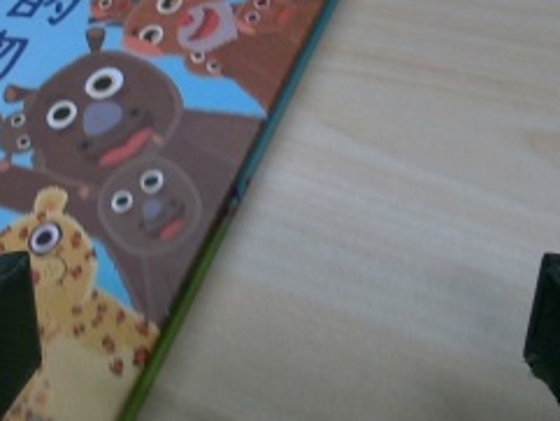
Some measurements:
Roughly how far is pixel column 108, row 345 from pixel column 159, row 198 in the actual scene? 4.1 centimeters
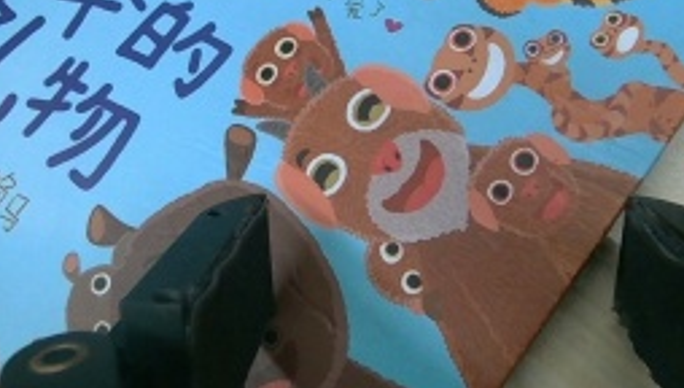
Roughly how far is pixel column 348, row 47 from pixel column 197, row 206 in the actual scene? 4.8 centimeters
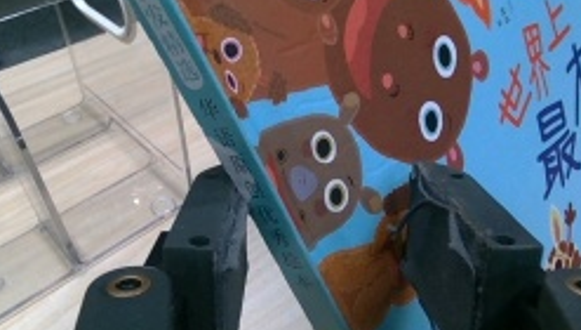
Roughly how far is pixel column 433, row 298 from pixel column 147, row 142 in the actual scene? 31.1 centimeters
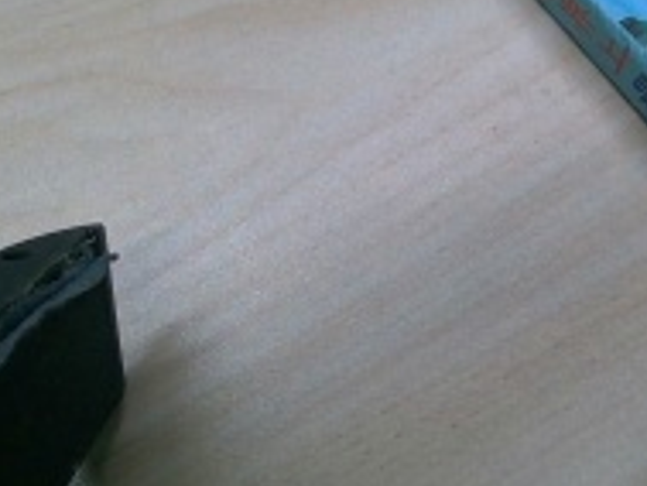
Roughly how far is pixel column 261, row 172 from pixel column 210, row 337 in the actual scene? 2.6 centimeters
